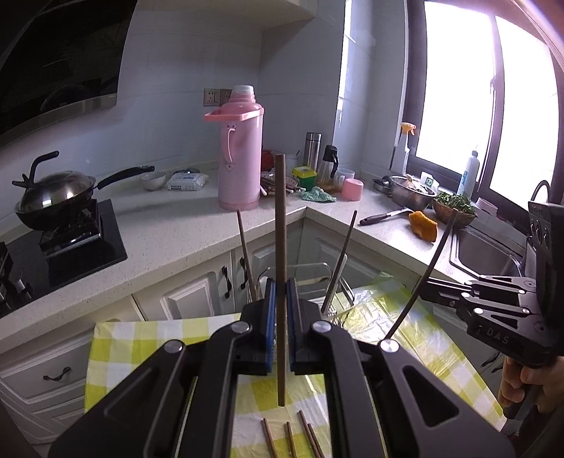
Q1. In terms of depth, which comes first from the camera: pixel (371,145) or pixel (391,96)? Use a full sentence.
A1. Measured from the camera, the closer of pixel (371,145) and pixel (391,96) is pixel (391,96).

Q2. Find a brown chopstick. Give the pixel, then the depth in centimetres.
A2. (281,246), 11.8 centimeters

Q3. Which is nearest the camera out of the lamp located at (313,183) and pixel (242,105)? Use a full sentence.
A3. I can't see the lamp here.

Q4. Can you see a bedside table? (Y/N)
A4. N

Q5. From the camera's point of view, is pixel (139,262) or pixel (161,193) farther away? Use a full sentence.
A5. Comparing how far pixel (161,193) and pixel (139,262) are from the camera, the farther is pixel (161,193).

